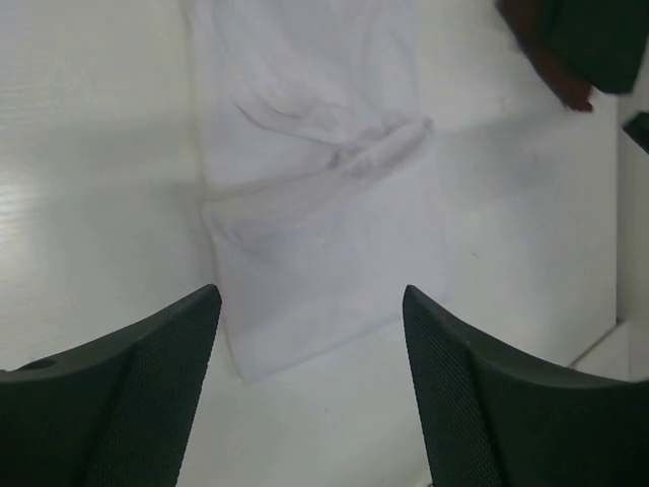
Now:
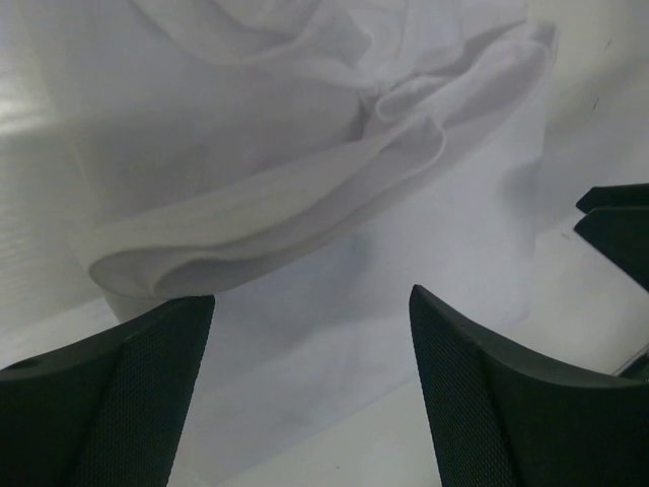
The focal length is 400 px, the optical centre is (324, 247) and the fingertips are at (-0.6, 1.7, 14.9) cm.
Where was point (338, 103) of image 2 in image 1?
[323, 151]
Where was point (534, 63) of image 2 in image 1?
[421, 136]
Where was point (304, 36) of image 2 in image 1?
[308, 118]
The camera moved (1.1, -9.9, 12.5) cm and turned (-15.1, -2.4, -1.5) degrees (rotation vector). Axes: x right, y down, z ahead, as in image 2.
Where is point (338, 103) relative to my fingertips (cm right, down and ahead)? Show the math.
Match in image 1: (323, 151)
Lens distortion: small
With the camera's turn undone = (323, 151) rotated by (15.1, 2.4, 1.5) degrees = (345, 29)
Parallax in y = 29 − 103 = -74 px
Pixels from centre = 29 − 247 = -218 px
Depth = (focal length × move down − pixels from centre × move ahead) ÷ parallax = (400 × (-9.9) − (-218) × 12.5) ÷ (-74) = (-3960 − (-2725)) ÷ (-74) = -1235 ÷ (-74) = 16.7 cm
Right of the camera = (x − centre x) × depth ÷ focal length = (338 − 324) × 16.7 ÷ 400 = 0.6 cm
Down from the camera = (y − centre y) × depth ÷ focal length = (103 − 247) × 16.7 ÷ 400 = -6.0 cm
From the fingertips = (right, down, depth) − fingertips = (0.6, -6.0, 16.7) − (-0.6, 1.7, 14.9) = (1.2, -7.7, 1.8) cm
Between the fingers? no
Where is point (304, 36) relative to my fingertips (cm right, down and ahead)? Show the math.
Match in image 1: (308, 118)
Lens distortion: small
With the camera's turn undone = (308, 118) rotated by (15.1, 2.4, 1.5) degrees = (329, -13)
Parallax in y = -13 − 36 = -49 px
Pixels from centre = -13 − 247 = -260 px
Depth = (focal length × move down − pixels from centre × move ahead) ÷ parallax = (400 × (-9.9) − (-260) × 12.5) ÷ (-49) = (-3960 − (-3250)) ÷ (-49) = -710 ÷ (-49) = 14.5 cm
Right of the camera = (x − centre x) × depth ÷ focal length = (304 − 324) × 14.5 ÷ 400 = -0.7 cm
Down from the camera = (y − centre y) × depth ÷ focal length = (36 − 247) × 14.5 ÷ 400 = -7.6 cm
From the fingertips = (right, down, depth) − fingertips = (-0.7, -7.6, 14.5) − (-0.6, 1.7, 14.9) = (-0.1, -9.3, -0.4) cm
Between the fingers? no
